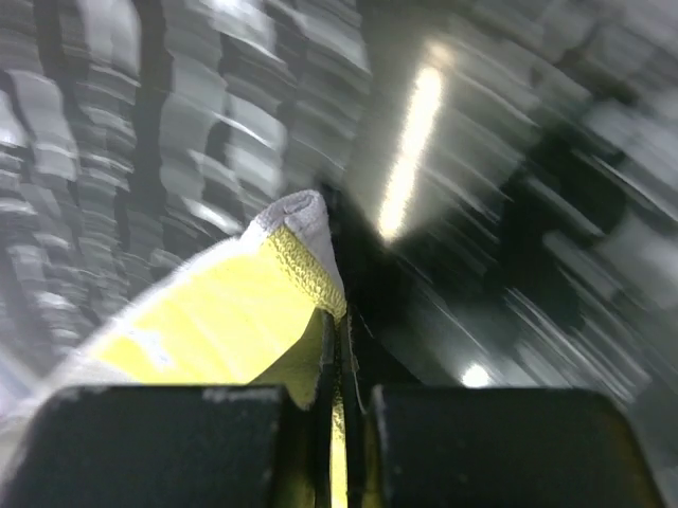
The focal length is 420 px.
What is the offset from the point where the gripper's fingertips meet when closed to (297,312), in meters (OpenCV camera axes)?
(-0.016, 0.001, 0.008)

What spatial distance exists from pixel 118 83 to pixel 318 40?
0.09 meters

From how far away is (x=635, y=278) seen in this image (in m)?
0.10

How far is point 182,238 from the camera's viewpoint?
18.3 centimetres

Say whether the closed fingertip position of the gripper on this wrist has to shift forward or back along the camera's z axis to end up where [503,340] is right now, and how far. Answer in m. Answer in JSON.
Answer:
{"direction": "back", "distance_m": 0.022}

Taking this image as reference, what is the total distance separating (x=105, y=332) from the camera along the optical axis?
0.28m

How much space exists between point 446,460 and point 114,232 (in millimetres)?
219

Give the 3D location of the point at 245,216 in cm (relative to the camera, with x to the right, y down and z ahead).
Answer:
(-3.7, -1.6, 15.7)

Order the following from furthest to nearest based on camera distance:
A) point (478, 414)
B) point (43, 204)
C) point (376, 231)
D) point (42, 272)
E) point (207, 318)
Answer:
point (42, 272), point (43, 204), point (207, 318), point (376, 231), point (478, 414)

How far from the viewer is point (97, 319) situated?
272 mm

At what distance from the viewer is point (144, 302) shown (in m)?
0.23

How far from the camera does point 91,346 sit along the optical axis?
30.2 centimetres

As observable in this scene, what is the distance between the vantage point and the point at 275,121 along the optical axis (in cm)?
13.0

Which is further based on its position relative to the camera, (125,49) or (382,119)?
(125,49)

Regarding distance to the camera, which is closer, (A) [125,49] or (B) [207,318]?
(A) [125,49]

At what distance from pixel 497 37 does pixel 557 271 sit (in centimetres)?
6.0

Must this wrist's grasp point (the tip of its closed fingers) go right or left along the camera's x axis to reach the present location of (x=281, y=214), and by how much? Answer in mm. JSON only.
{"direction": "left", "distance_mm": 19}

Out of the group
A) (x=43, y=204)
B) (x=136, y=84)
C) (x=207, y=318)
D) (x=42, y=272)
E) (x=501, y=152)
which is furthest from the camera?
(x=42, y=272)

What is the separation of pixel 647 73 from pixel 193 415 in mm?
100

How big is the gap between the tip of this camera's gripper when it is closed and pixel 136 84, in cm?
11.2

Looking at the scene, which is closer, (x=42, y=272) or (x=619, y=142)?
(x=619, y=142)

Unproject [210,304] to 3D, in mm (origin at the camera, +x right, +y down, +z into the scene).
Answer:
(-61, 21, 191)

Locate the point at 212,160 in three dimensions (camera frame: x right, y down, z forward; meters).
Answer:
(-0.048, -0.036, 0.151)

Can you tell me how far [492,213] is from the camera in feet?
0.36

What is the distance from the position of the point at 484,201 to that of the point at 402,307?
0.156ft

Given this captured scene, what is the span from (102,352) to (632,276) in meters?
0.32

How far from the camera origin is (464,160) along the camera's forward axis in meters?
0.11
